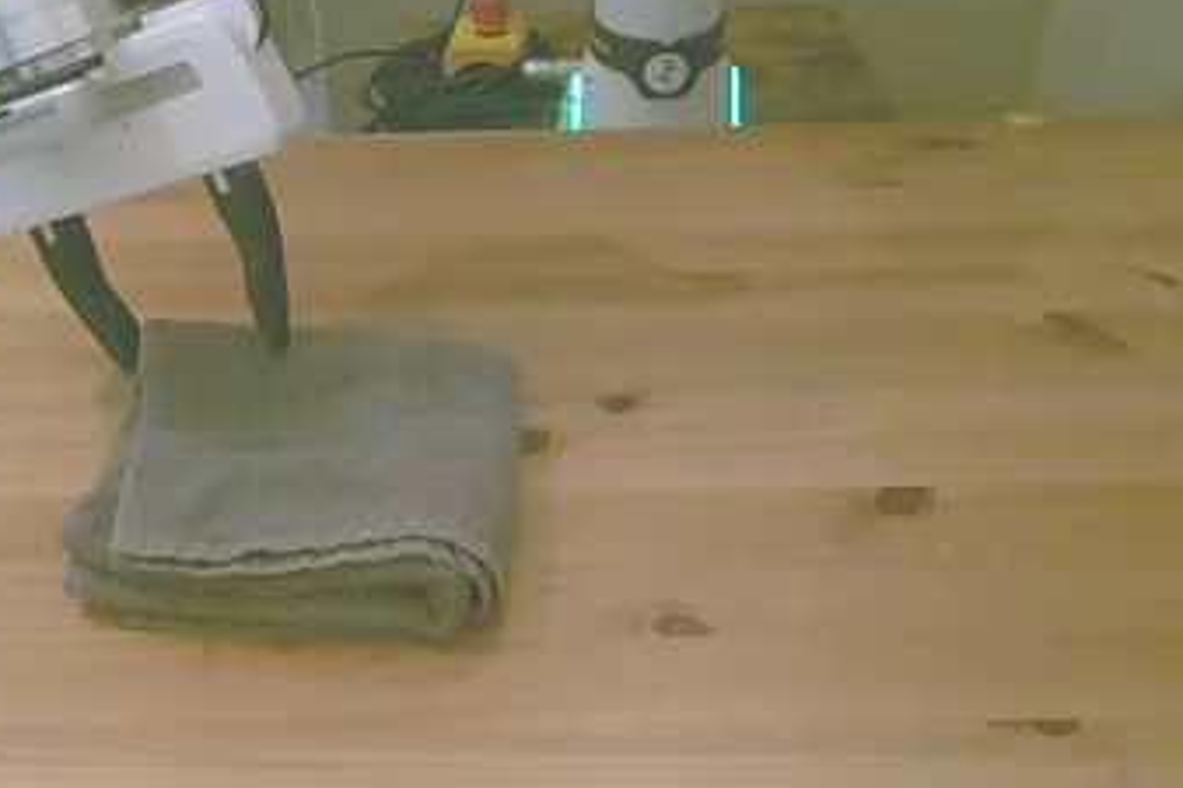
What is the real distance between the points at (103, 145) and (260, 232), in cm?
8.7
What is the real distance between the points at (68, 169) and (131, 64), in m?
0.07
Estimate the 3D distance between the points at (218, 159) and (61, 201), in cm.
9.4
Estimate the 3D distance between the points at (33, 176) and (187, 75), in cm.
10.7
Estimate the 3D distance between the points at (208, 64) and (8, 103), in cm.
11.2
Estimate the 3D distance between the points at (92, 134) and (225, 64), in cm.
8.5
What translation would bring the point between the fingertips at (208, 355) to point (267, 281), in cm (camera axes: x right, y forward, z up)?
3.5, -3.2, 3.9
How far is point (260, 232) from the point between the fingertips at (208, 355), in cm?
8.0
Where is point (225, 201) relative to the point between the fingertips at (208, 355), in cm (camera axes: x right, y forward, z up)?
1.8, -5.2, 7.9
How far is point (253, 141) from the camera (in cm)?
64.4
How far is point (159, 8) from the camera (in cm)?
64.8
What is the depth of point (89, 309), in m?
0.72
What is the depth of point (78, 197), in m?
0.69
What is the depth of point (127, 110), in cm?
65.8
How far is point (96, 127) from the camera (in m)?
0.67
